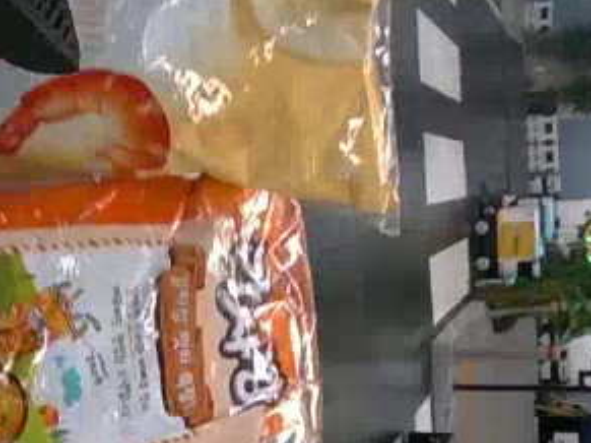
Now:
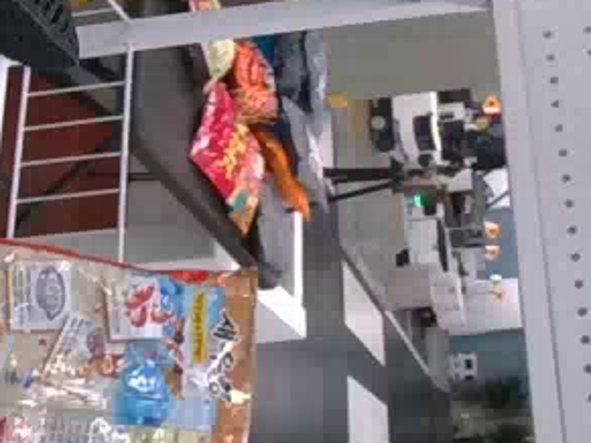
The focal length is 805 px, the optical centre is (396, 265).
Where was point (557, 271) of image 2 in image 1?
out of view
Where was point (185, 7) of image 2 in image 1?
out of view
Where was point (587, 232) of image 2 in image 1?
out of view
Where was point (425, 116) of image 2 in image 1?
out of view
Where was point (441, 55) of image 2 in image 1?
out of view
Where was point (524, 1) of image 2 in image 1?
out of view
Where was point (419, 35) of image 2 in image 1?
out of view
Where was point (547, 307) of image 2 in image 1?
out of view
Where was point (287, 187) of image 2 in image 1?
out of view
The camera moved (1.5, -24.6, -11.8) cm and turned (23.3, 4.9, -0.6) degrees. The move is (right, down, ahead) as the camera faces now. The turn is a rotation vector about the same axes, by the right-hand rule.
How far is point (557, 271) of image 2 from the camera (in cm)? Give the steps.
Match in image 1: out of view, so can't triangulate
Depth ≈ 45.3 cm
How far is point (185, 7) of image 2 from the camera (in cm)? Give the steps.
Match in image 1: out of view, so can't triangulate
Depth ≈ 137.5 cm
